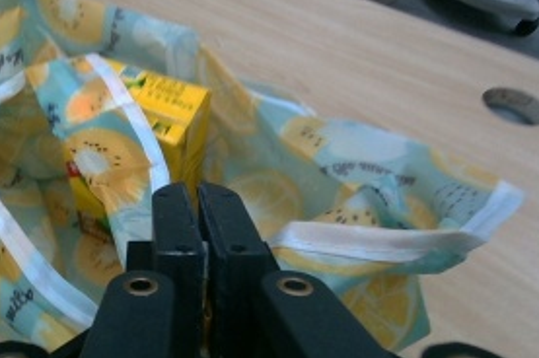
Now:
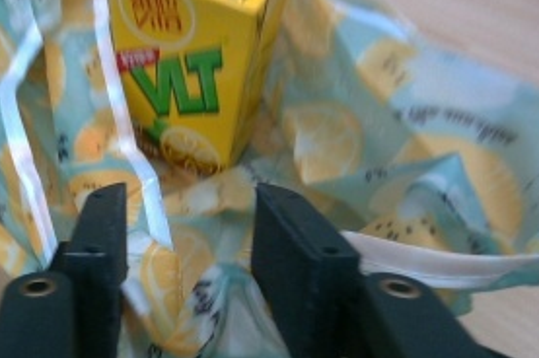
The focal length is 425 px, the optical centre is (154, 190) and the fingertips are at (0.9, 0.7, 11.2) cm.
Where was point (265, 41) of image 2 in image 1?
[193, 153]
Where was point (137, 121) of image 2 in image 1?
[89, 214]
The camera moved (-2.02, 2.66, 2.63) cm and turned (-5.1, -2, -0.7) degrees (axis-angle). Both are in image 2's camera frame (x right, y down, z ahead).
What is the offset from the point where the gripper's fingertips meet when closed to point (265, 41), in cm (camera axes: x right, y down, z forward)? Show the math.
In image 1: (193, 153)
Lens distortion: small
Without the rotation = (193, 153) rotated by (5.1, 2, 0.7) degrees = (209, 115)
Parallax in y = 115 − 41 = 74 px
Pixels from centre = 115 − 190 = -75 px
Depth = (focal length × move down − pixels from centre × move ahead) / parallax = (425 × 2.66 − (-75) × 2.63) / 74 = (1130.5 − (-197.25)) / 74 = 1327.75 / 74 = 17.9 cm
Right of the camera = (x − centre x) × depth / focal length = (265 − 154) × 17.9 / 425 = 4.7 cm
Down from the camera = (y − centre y) × depth / focal length = (41 − 190) × 17.9 / 425 = -6.3 cm
Offset = (right, down, depth) − fingertips = (4.7, -6.3, 17.9) − (0.9, 0.7, 11.2) = (3.8, -7.0, 6.7) cm
Between the fingers? no
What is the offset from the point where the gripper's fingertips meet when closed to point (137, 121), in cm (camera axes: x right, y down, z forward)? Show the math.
In image 1: (89, 214)
Lens distortion: small
Without the rotation = (89, 214) rotated by (5.1, 2, 0.7) degrees = (104, 175)
Parallax in y = 175 − 121 = 54 px
Pixels from centre = 175 − 190 = -15 px
Depth = (focal length × move down − pixels from centre × move ahead) / parallax = (425 × 2.66 − (-15) × 2.63) / 54 = (1130.5 − (-39.45)) / 54 = 1169.95 / 54 = 21.7 cm
Right of the camera = (x − centre x) × depth / focal length = (137 − 154) × 21.7 / 425 = -0.9 cm
Down from the camera = (y − centre y) × depth / focal length = (121 − 190) × 21.7 / 425 = -3.5 cm
Offset = (right, down, depth) − fingertips = (-0.9, -3.5, 21.7) − (0.9, 0.7, 11.2) = (-1.8, -4.2, 10.5) cm
Between the fingers? no
